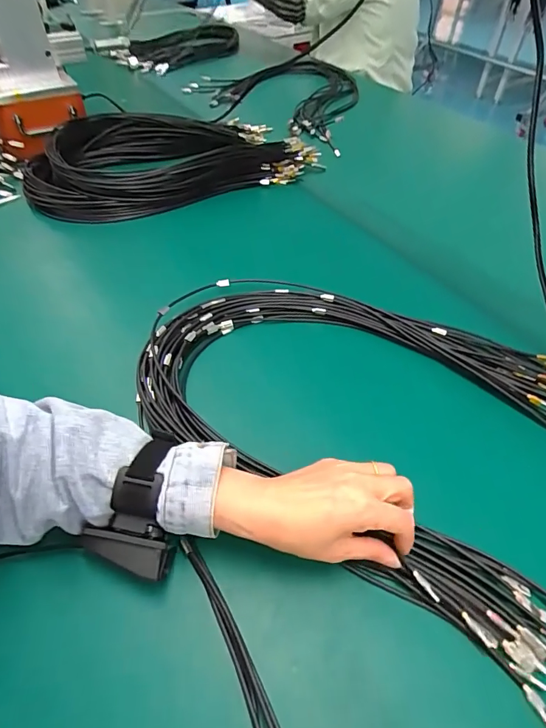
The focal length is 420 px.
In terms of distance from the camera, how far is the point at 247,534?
0.309 m

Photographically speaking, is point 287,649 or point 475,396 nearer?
point 287,649

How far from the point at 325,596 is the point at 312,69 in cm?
152.8

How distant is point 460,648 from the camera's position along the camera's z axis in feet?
1.013

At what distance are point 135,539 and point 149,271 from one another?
535 mm

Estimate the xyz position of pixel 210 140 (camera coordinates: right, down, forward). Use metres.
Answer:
(-0.128, -0.459, 0.869)

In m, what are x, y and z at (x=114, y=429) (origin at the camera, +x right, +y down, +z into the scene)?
(-0.128, 0.053, 0.342)

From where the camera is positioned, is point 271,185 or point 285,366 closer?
point 285,366

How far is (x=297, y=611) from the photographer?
325mm

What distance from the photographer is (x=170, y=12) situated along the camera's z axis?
1984 millimetres

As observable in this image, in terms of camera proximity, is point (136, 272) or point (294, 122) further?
point (294, 122)

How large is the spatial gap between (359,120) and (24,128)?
76.8 centimetres

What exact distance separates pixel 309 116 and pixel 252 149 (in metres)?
0.361

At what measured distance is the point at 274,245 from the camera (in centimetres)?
81.4

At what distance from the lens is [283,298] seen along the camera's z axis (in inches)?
22.13

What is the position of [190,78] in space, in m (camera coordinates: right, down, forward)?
(-0.242, -0.833, 1.238)

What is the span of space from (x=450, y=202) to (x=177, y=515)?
1216mm

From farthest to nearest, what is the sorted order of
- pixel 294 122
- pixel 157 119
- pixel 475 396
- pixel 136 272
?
pixel 294 122 > pixel 157 119 > pixel 136 272 > pixel 475 396

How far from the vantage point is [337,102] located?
114.5cm

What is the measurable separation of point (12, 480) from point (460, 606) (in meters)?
0.342

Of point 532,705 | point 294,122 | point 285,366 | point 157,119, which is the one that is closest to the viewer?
point 532,705

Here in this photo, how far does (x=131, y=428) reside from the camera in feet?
1.144

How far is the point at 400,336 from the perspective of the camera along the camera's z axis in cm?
51.8
